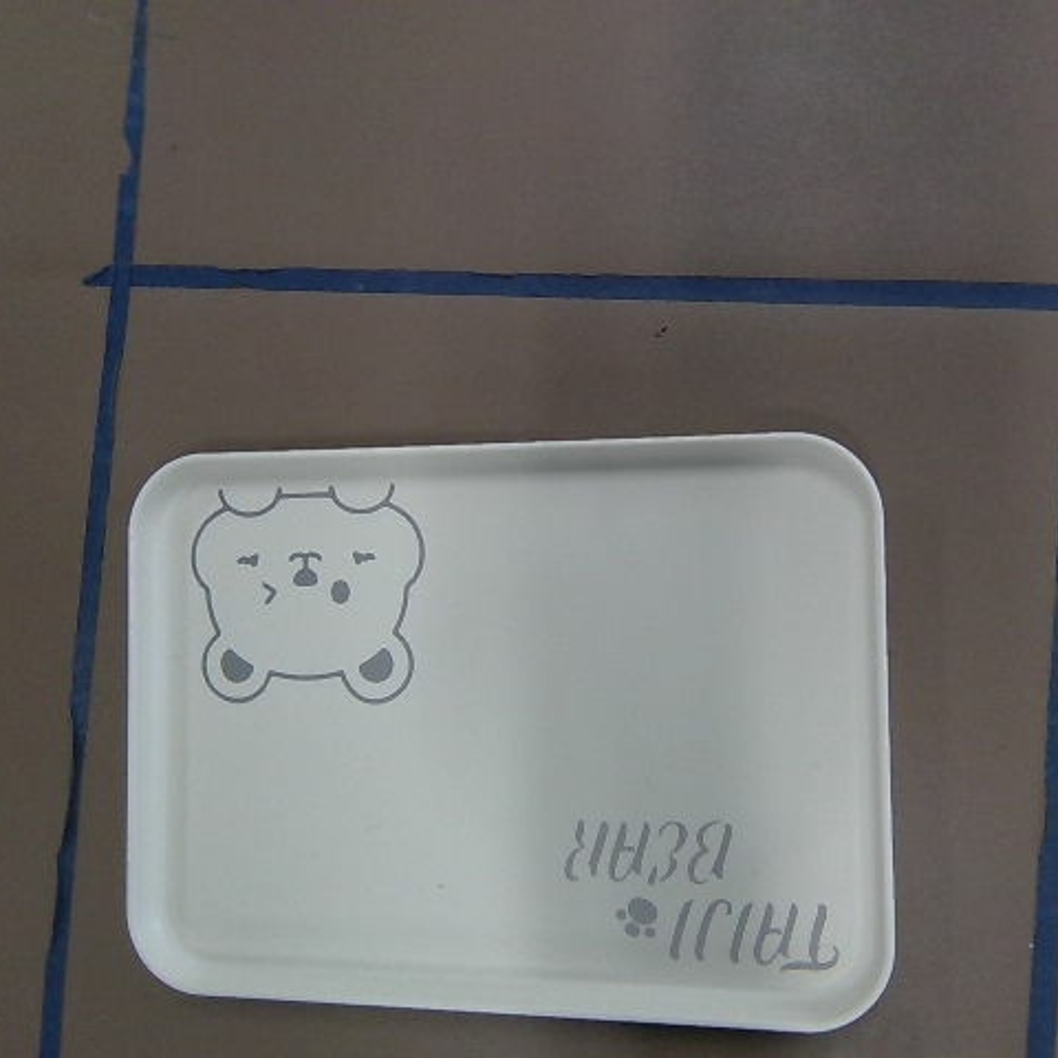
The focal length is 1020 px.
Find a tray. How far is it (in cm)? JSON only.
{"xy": [510, 726], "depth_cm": 41.1}
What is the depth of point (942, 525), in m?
0.388
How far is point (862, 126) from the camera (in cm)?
40.0
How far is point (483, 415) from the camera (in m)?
0.421
